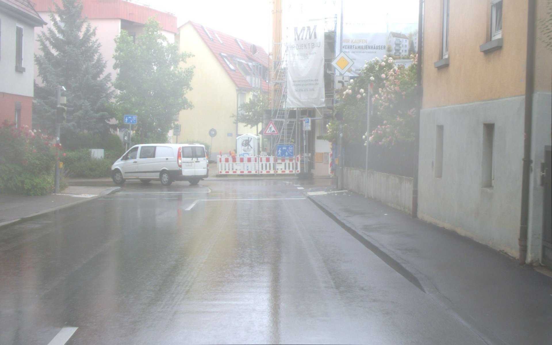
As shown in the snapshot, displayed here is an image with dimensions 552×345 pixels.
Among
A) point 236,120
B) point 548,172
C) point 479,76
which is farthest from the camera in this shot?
point 236,120

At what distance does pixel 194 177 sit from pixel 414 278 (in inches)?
1274

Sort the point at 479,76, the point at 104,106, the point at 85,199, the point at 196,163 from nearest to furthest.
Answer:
the point at 479,76
the point at 85,199
the point at 196,163
the point at 104,106

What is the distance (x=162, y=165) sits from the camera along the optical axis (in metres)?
44.3

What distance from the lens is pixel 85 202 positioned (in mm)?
28915

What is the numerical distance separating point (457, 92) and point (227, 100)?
6052 cm

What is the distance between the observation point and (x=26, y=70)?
35908 millimetres

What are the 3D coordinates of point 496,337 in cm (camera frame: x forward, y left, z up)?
(800, -180, -136)

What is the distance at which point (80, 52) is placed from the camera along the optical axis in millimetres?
54333

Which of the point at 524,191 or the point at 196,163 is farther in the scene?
the point at 196,163

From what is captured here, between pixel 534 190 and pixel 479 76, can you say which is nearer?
pixel 534 190

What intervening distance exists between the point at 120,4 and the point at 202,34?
49.3 feet

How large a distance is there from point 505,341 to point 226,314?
2.77 meters

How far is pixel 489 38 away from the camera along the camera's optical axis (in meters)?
14.7

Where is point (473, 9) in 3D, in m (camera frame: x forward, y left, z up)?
(15.70, -3.17, 2.53)

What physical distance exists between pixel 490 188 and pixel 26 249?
2099cm

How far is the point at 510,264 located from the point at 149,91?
44.2 m

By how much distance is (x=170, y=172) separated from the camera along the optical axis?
43.9m

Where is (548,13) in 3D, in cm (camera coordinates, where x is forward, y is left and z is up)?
(1152, -320, 181)

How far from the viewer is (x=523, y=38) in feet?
41.7

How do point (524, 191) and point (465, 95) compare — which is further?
point (465, 95)

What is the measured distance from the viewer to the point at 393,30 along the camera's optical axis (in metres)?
48.7

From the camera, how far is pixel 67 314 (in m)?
9.21
